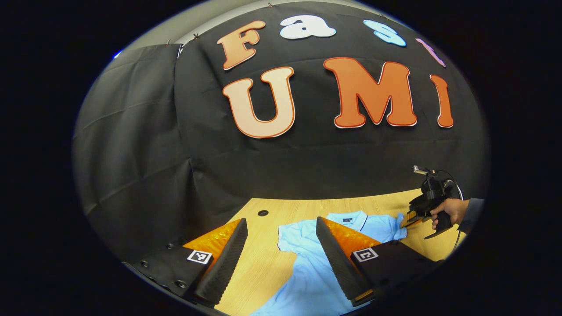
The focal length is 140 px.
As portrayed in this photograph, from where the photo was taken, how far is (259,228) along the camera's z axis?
0.53 m

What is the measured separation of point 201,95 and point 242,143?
1.293 feet

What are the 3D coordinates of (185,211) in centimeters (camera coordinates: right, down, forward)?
(-55.6, 33.3, 64.3)

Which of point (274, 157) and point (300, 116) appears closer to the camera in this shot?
point (300, 116)

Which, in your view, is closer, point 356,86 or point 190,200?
point 356,86

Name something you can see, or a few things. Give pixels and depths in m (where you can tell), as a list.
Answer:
- black cloth wall (307,176): 0.638 m
- sleeve (397,228)
- shirt (303,272)

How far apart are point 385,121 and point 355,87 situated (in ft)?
0.61

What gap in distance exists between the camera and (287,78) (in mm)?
454

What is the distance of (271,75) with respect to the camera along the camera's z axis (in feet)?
1.53

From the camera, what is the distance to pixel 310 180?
64.7 cm

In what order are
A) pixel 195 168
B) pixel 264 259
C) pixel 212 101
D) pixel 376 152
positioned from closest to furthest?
pixel 264 259 < pixel 376 152 < pixel 212 101 < pixel 195 168

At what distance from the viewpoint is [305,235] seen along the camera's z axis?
45.0cm

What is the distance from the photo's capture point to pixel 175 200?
0.60 meters

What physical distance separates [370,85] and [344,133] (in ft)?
0.81

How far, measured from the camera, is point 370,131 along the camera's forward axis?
45.9 centimetres

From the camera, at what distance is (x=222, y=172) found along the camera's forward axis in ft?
2.36

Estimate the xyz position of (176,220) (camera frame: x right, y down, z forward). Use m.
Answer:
(-0.598, 0.382, 0.575)

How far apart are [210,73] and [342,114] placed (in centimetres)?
69.9
